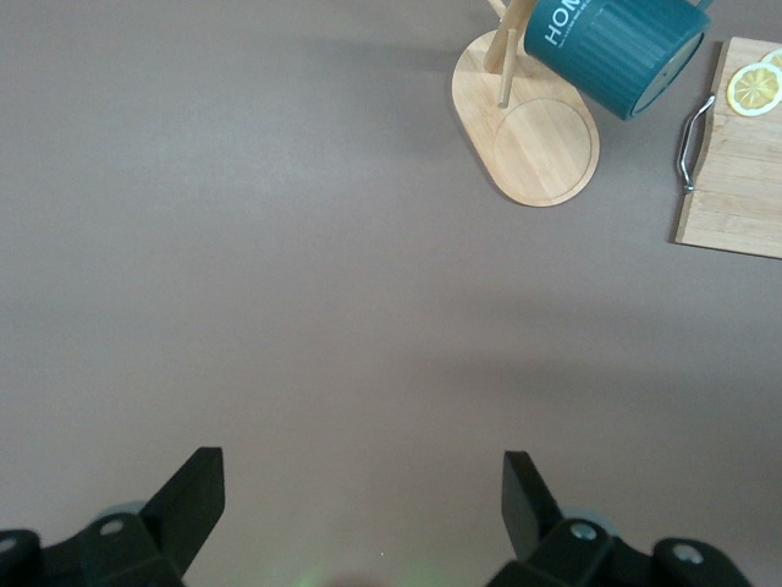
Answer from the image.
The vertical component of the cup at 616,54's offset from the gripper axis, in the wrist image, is 213 millimetres up.
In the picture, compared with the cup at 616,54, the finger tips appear lower.
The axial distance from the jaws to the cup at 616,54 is 172 millimetres.
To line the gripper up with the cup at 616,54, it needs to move 159 millimetres right.
